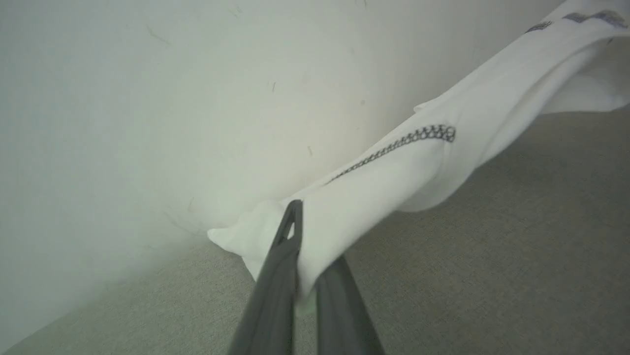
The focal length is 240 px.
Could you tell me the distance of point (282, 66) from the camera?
34.8cm

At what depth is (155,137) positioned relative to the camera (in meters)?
0.325

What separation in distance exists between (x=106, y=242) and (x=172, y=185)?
0.138 meters

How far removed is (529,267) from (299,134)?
12.83 inches

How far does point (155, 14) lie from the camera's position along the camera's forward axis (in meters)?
0.266

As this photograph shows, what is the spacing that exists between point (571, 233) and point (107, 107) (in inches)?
19.18

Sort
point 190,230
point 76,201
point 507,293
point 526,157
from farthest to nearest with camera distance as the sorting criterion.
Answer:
point 190,230 > point 76,201 > point 526,157 > point 507,293

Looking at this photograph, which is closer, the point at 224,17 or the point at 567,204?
the point at 567,204

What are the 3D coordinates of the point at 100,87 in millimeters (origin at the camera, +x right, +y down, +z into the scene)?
(-250, -99, 277)

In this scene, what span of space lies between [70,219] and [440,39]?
0.656 meters

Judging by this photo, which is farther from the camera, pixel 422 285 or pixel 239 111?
pixel 239 111

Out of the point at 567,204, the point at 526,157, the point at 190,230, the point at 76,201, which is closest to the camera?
the point at 567,204

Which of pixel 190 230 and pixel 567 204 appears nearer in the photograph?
pixel 567 204

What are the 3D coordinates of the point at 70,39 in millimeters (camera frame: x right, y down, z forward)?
(-260, -142, 246)

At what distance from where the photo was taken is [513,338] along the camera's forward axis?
142 mm

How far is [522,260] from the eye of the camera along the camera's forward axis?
0.590 feet

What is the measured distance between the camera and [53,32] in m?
0.238

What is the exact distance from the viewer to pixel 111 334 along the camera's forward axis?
232mm

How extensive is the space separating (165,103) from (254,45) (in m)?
0.139

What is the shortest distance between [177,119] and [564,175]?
1.488ft

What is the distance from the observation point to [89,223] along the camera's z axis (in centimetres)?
34.1

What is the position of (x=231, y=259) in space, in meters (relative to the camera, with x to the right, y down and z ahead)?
(-0.096, 0.103, 0.286)

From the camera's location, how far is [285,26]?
32.5cm
